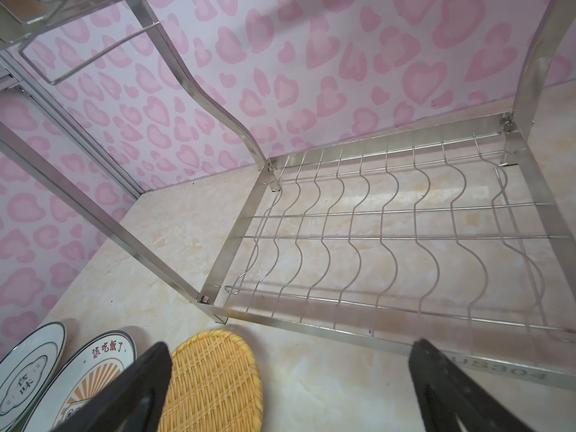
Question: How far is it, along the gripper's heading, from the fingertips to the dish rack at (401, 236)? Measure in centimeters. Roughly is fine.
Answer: 22 cm

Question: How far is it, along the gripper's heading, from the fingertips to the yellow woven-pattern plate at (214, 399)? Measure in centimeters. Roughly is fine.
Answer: 10 cm

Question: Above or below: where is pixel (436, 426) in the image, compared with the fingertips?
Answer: Below

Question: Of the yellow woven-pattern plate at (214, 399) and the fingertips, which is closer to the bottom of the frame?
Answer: The yellow woven-pattern plate at (214, 399)

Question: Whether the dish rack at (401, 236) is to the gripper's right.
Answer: Yes

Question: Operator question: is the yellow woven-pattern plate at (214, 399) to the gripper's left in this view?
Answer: Yes

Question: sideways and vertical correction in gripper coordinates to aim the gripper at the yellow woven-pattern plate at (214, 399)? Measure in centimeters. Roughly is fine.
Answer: Left by 9 cm, down by 22 cm

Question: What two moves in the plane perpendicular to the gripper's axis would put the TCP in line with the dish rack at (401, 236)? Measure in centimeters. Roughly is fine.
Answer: Right by 16 cm, down by 8 cm

